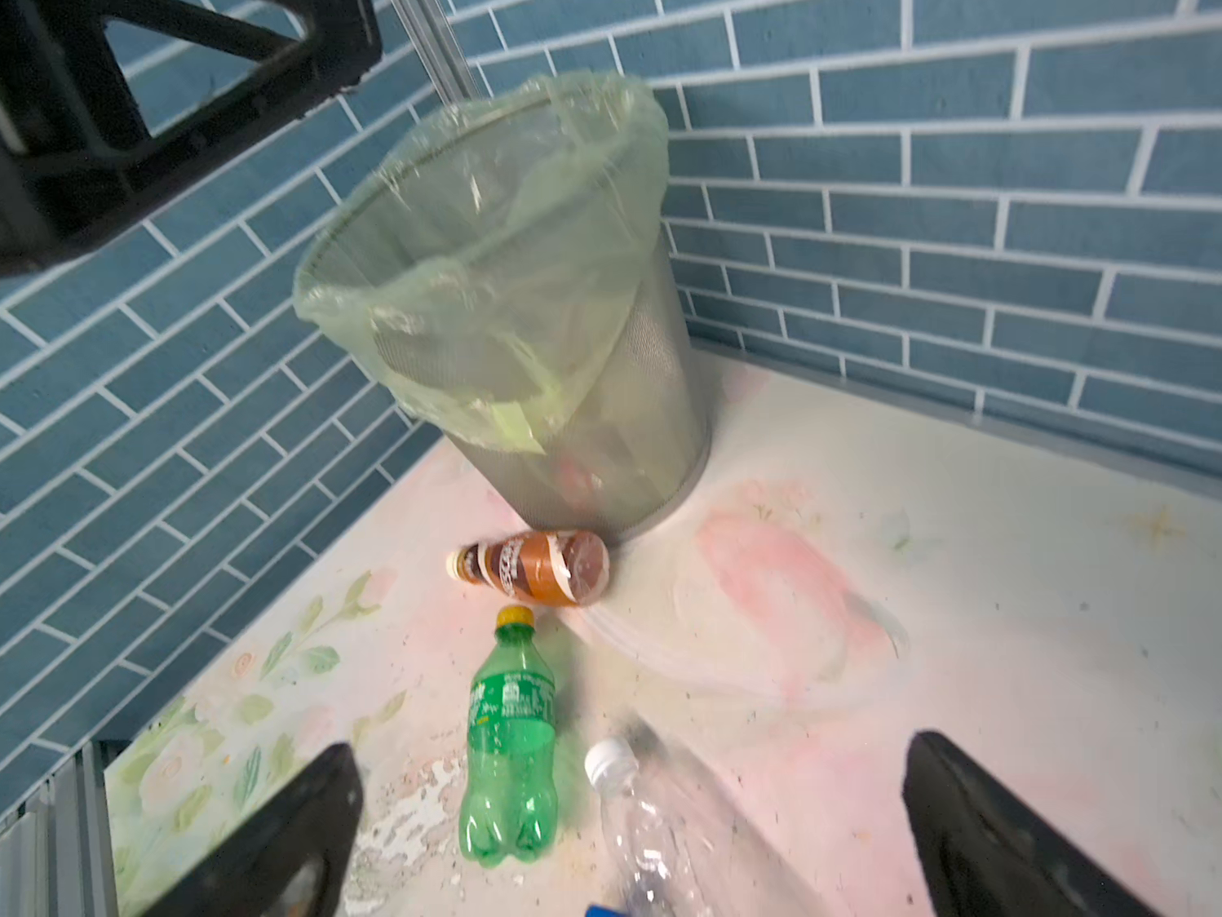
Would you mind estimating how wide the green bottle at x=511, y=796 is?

Just about 5.9 centimetres.

